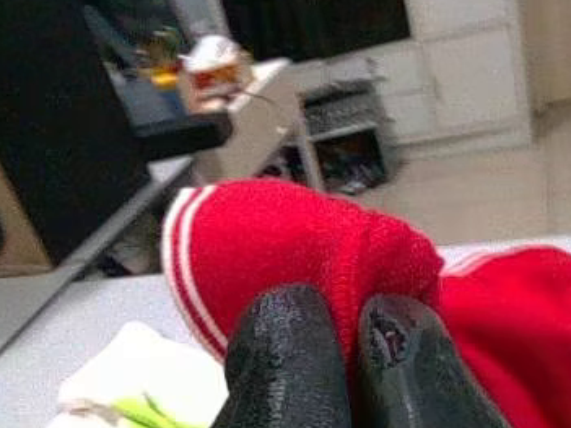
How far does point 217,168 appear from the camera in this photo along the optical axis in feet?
3.586

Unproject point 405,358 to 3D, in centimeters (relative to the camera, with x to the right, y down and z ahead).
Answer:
(1.3, 1.6, 7.1)

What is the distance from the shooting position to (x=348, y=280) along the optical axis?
95 millimetres

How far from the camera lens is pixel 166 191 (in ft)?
3.154

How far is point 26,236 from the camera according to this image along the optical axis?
766 mm

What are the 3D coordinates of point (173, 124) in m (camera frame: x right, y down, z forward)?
(-0.177, -0.138, 1.042)

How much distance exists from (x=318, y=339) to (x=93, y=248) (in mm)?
782

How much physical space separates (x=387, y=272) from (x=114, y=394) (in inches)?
16.61

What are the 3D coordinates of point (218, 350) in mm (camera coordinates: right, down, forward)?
(-11, 23, 108)

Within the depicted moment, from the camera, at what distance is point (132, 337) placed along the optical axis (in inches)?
21.89

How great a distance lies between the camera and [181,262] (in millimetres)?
112

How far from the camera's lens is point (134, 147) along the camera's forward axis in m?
0.939

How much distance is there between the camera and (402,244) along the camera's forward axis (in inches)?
4.19

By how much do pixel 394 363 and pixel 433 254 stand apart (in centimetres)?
4.4

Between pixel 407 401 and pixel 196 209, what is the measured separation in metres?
0.062

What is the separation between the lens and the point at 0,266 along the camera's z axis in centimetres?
80.4
